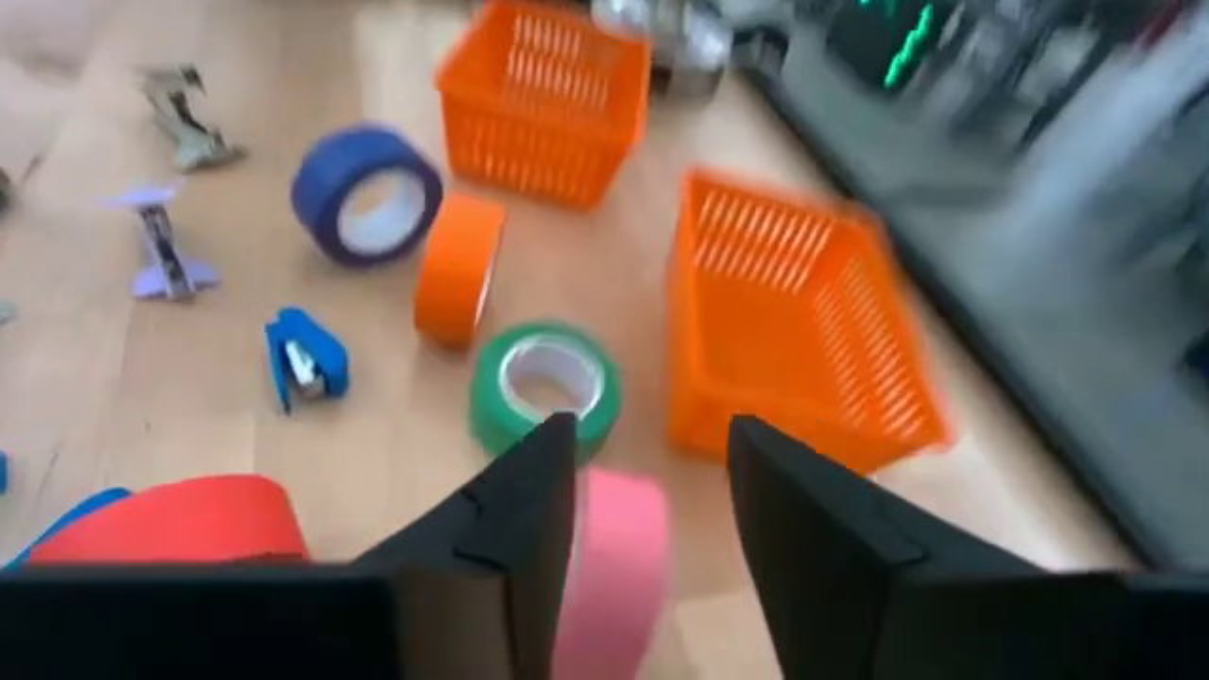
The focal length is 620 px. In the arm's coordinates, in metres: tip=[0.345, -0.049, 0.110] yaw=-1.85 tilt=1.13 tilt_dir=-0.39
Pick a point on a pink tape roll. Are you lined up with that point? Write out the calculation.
Pink tape roll: at (624, 548)
Spot straight below the gripper: (572, 602)
Error right in the image: about 0.014 m
Error up in the image: about 0.014 m
Image right, in the arm's axes = (cos(yaw), sin(yaw)) = (cos(-1.85), sin(-1.85)) = (-0.276, -0.961)
Image up, in the arm's axes = (-sin(yaw), cos(yaw)) = (0.961, -0.276)
Move = error right * image right + error up * image up = 0.014 * (-0.276, -0.961) + 0.014 * (0.961, -0.276) = (0.010, -0.017) m
Target = tip + move = (0.345, -0.049) + (0.010, -0.017) = (0.355, -0.066) m
Distance to move = sqrt(0.010^2 + (-0.017)^2) = 0.01972 m
Lined up (within 0.02 m)? 0.01972 < 0.02, so yes
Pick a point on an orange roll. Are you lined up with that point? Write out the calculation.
Orange roll: at (459, 269)
Spot straight below the gripper: (572, 602)
Error right in the image: about -0.050 m
Error up in the image: about 0.123 m
Image right, in the arm's axes = (cos(yaw), sin(yaw)) = (cos(-1.85), sin(-1.85)) = (-0.276, -0.961)
Image up, in the arm's axes = (-sin(yaw), cos(yaw)) = (0.961, -0.276)
Move = error right * image right + error up * image up = -0.050 * (-0.276, -0.961) + 0.123 * (0.961, -0.276) = (0.132, 0.014) m
Target = tip + move = (0.345, -0.049) + (0.132, 0.014) = (0.477, -0.035) m
Distance to move = sqrt(0.132^2 + 0.014^2) = 0.133 m
Lined up (within 0.02 m)? 0.133 >= 0.02, so no
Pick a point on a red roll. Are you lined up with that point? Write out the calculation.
Red roll: at (170, 520)
Spot straight below the gripper: (572, 602)
Error right in the image: about -0.099 m
Error up in the image: about 0.005 m
Image right, in the arm's axes = (cos(yaw), sin(yaw)) = (cos(-1.85), sin(-1.85)) = (-0.276, -0.961)
Image up, in the arm's axes = (-sin(yaw), cos(yaw)) = (0.961, -0.276)
Move = error right * image right + error up * image up = -0.099 * (-0.276, -0.961) + 0.005 * (0.961, -0.276) = (0.032, 0.094) m
Target = tip + move = (0.345, -0.049) + (0.032, 0.094) = (0.377, 0.045) m
Distance to move = sqrt(0.032^2 + 0.094^2) = 0.099 m
Lined up (within 0.02 m)? 0.099 >= 0.02, so no
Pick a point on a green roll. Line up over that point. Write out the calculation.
Green roll: at (544, 384)
Spot straight below the gripper: (572, 602)
Error right in the image: about -0.007 m
Error up in the image: about 0.114 m
Image right, in the arm's axes = (cos(yaw), sin(yaw)) = (cos(-1.85), sin(-1.85)) = (-0.276, -0.961)
Image up, in the arm's axes = (-sin(yaw), cos(yaw)) = (0.961, -0.276)
Move = error right * image right + error up * image up = -0.007 * (-0.276, -0.961) + 0.114 * (0.961, -0.276) = (0.111, -0.025) m
Target = tip + move = (0.345, -0.049) + (0.111, -0.025) = (0.456, -0.074) m
Distance to move = sqrt(0.111^2 + (-0.025)^2) = 0.114 m
Already lined up (within 0.02 m)? 0.114 >= 0.02, so no
